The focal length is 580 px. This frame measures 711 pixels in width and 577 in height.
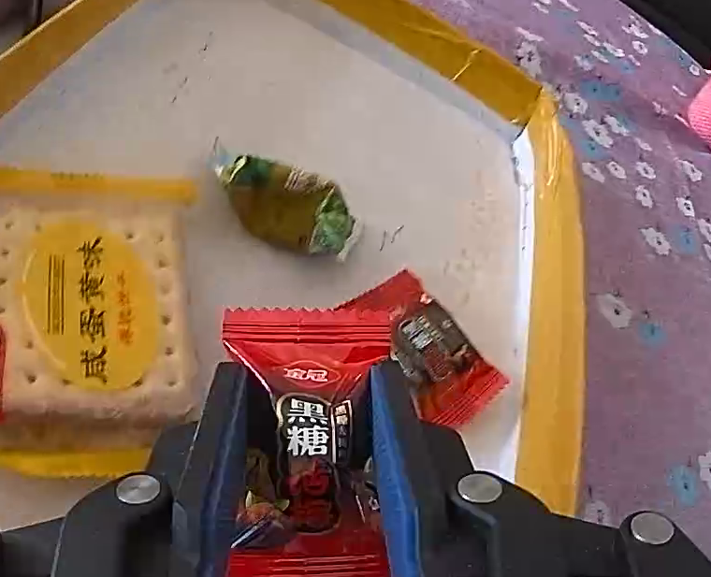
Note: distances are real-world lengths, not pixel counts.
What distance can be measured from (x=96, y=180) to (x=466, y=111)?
8.84 inches

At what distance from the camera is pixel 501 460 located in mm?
206

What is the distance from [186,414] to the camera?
0.504ft

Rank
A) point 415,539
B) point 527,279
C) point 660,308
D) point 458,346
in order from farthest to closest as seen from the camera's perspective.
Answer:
point 660,308
point 527,279
point 458,346
point 415,539

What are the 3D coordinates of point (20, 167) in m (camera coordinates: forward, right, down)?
(0.173, -0.116, -0.040)

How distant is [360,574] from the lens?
0.326ft

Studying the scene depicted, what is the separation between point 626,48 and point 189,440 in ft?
2.14

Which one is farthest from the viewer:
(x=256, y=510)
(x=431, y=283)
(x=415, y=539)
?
(x=431, y=283)

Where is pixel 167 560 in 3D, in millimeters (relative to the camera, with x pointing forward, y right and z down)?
(67, -23, 36)

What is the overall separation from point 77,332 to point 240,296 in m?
0.07

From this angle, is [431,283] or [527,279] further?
[527,279]

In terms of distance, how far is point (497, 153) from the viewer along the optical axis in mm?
321

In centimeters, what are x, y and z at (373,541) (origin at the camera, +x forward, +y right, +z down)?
(10.0, 0.4, 4.7)

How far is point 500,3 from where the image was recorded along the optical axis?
1.572ft

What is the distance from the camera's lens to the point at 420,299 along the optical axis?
0.713ft

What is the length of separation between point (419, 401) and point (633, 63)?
1.743ft

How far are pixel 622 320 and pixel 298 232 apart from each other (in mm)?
192

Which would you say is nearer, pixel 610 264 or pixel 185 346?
pixel 185 346

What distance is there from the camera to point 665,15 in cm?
130.3

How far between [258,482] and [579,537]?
5.9cm

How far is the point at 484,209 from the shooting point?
0.29m

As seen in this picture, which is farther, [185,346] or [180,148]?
[180,148]

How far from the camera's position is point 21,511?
13.0cm
